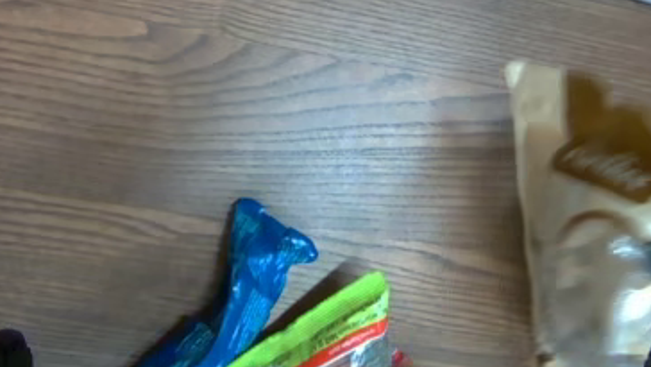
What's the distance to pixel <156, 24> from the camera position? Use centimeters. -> 38.6 cm.
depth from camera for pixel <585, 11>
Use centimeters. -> 43.9 cm.
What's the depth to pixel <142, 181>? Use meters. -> 0.386 m.
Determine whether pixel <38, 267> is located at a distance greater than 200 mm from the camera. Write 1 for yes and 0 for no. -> 1
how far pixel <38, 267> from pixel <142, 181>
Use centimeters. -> 8.5 cm.
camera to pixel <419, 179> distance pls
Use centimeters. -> 41.8 cm.
